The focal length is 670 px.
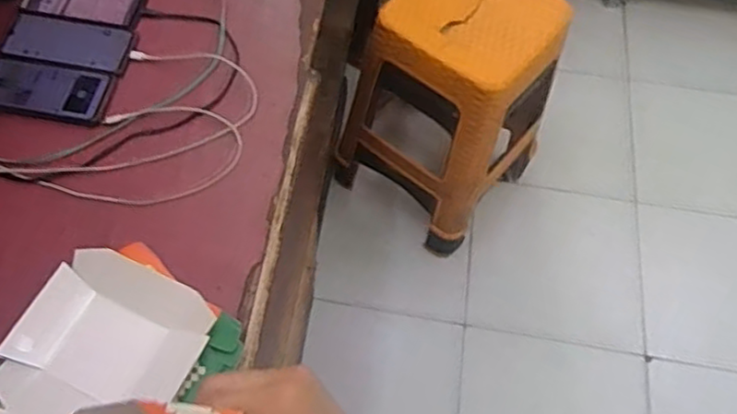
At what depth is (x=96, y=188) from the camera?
0.792 m

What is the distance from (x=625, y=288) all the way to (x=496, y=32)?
0.765 metres

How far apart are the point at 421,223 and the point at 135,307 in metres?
1.127

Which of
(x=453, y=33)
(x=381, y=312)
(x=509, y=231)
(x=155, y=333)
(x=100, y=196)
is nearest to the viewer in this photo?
(x=155, y=333)

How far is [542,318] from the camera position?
5.672ft

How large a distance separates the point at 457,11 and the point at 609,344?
888 millimetres

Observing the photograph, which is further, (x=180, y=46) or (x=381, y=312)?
(x=381, y=312)

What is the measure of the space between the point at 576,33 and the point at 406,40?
1027 millimetres

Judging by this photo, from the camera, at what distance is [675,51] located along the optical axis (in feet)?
7.115

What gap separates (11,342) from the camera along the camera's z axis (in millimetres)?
629

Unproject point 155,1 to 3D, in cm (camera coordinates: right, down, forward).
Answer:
(-30.6, -29.5, 92.8)

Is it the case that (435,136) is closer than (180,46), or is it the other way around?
(180,46)

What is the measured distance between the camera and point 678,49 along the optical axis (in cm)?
216.5

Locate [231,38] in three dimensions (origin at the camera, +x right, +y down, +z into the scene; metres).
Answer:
(-0.187, -0.230, 0.894)

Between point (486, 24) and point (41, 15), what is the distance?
779 mm

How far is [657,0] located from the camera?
2142mm

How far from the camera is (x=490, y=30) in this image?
4.146ft

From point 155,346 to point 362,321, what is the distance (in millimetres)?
993

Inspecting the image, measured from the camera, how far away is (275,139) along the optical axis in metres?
0.818

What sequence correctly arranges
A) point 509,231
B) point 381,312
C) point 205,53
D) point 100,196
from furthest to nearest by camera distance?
point 509,231
point 381,312
point 205,53
point 100,196

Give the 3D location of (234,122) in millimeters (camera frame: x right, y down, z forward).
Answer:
(-172, -109, 841)

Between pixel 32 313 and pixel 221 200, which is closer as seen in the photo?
pixel 32 313

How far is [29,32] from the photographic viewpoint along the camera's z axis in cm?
89.4
